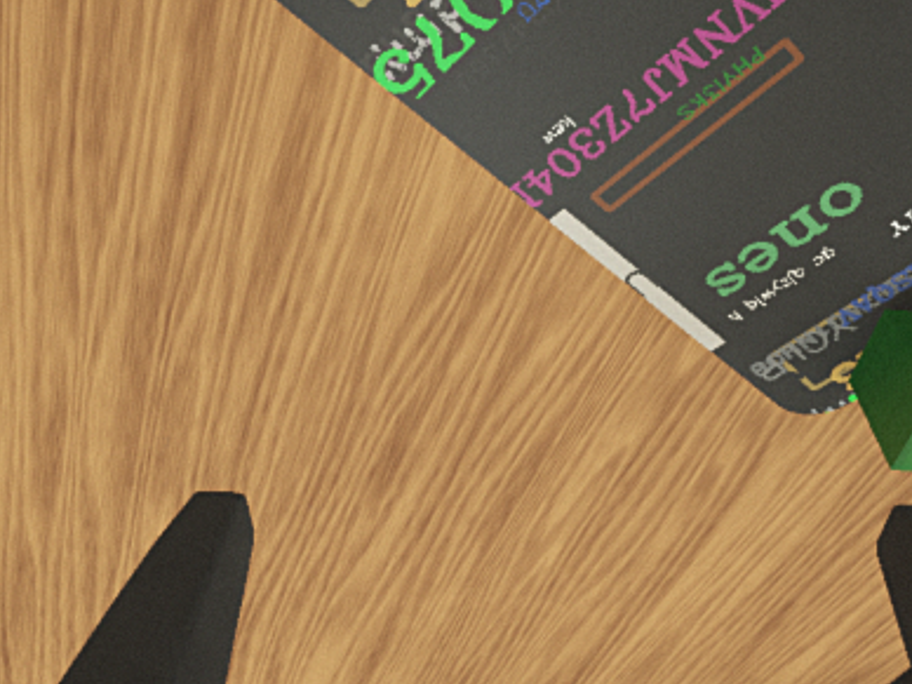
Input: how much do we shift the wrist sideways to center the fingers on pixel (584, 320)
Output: Right by 0.6 in
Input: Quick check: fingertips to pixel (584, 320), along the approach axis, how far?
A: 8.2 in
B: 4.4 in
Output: B
